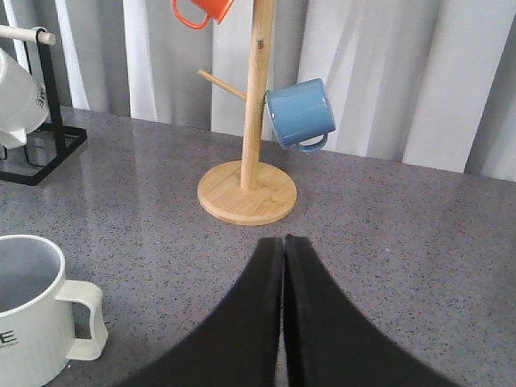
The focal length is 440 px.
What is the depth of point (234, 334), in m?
0.071
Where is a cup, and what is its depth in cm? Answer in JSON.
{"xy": [299, 108], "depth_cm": 49.2}
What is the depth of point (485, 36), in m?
0.574
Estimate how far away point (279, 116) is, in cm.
49.3
